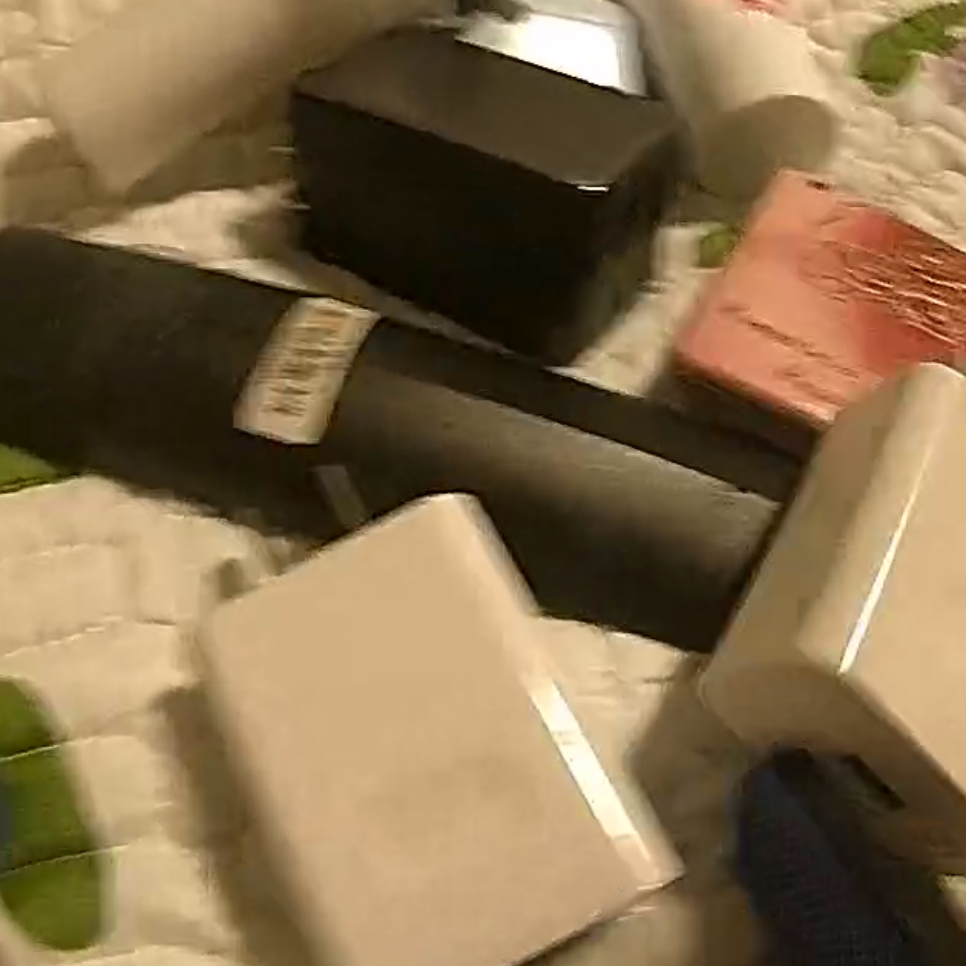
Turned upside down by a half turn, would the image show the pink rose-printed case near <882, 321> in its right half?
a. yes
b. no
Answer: b
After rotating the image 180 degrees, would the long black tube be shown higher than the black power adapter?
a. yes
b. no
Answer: a
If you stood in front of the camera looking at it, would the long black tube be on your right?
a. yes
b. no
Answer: a
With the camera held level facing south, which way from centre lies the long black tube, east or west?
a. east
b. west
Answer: a
